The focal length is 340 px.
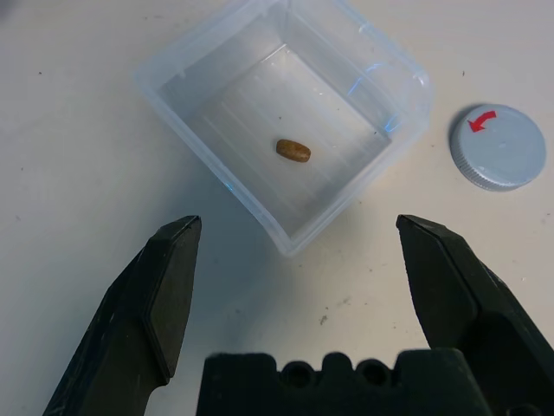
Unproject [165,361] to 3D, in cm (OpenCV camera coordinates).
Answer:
(-2.7, 3.9, 8.6)

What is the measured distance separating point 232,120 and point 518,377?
0.168m

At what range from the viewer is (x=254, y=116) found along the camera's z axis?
19.9 cm

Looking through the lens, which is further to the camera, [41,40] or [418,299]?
[41,40]

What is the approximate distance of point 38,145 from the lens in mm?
197

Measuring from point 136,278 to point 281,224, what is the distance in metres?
0.105

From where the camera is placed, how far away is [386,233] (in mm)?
185

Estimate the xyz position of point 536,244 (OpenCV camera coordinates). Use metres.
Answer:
(0.145, 0.020, 0.184)

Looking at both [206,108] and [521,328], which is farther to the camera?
[206,108]

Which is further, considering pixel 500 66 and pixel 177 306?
pixel 500 66

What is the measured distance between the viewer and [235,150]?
0.191 meters

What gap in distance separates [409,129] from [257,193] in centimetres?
9.2

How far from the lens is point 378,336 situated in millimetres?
169

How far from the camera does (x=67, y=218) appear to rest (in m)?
0.184

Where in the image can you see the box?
[195, 73]

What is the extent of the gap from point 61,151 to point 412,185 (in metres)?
0.202

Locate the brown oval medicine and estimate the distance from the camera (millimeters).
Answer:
[293, 152], 180 millimeters

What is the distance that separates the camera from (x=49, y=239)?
0.181 m

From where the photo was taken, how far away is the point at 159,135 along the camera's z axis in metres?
0.199
